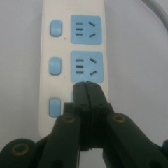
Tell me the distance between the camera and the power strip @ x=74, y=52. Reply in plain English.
Roughly 162 millimeters from the viewpoint.
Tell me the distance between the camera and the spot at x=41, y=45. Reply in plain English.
Roughly 159 millimeters from the viewpoint.
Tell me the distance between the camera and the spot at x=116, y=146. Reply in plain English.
Roughly 62 millimeters from the viewpoint.
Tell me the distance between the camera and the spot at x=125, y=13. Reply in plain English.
Roughly 213 millimeters from the viewpoint.
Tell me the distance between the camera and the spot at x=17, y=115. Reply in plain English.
Roughly 170 millimeters from the viewpoint.
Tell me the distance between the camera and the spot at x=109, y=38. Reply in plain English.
Roughly 203 millimeters from the viewpoint.
